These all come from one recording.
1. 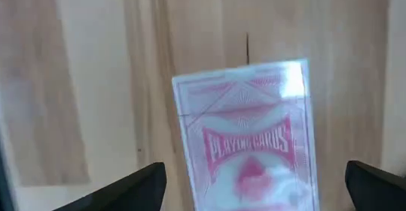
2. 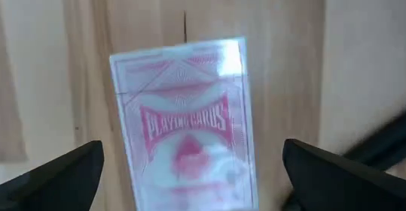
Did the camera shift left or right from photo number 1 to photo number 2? right
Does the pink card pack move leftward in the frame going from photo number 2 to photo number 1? no
